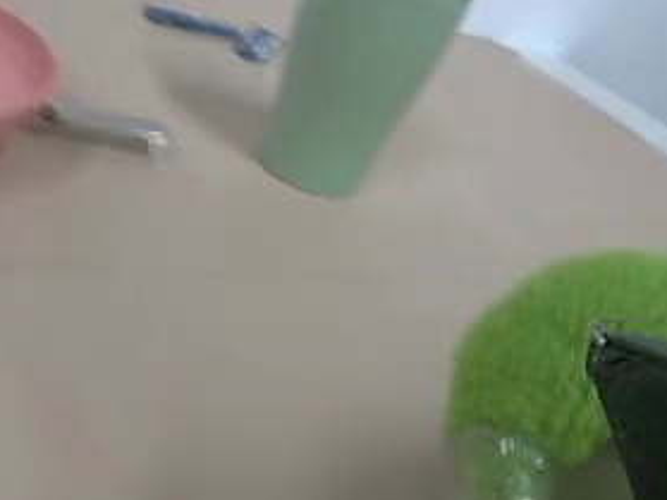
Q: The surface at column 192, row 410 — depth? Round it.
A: Its depth is about 0.27 meters.
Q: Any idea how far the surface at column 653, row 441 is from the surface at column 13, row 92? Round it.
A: Roughly 0.33 meters in a straight line.
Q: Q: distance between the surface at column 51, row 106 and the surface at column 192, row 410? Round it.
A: Roughly 0.19 meters in a straight line.
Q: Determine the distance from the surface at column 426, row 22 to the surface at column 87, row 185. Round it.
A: That's roughly 0.16 meters.
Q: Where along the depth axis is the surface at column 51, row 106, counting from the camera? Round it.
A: The camera is 0.40 meters from the surface at column 51, row 106.
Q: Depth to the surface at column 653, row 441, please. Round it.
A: 0.10 meters or so.
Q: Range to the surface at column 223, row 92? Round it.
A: The surface at column 223, row 92 sits about 0.52 meters away.
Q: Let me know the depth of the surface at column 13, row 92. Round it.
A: It's roughly 0.38 meters from the lens.
